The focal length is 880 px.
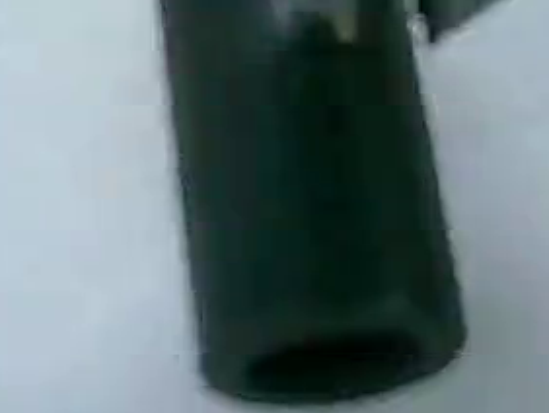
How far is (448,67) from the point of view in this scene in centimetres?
16.5

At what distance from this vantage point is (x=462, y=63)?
16.5 centimetres

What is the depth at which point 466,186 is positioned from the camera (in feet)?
0.552

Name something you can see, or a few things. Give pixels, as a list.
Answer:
- black sleeve [308, 215]

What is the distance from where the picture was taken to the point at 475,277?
172mm

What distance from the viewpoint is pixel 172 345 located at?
0.173 metres
